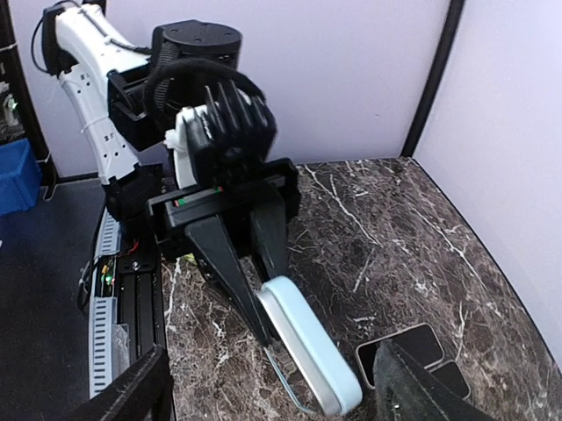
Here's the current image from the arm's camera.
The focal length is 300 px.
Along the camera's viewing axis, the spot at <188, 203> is 170 millimeters out.
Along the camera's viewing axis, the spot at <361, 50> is 620 millimeters out.
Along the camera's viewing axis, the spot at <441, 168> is 755 millimeters out.
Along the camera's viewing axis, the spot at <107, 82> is 244 millimeters out.
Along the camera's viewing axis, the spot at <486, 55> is 526 millimeters out.
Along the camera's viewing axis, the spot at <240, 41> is 179 millimeters out.
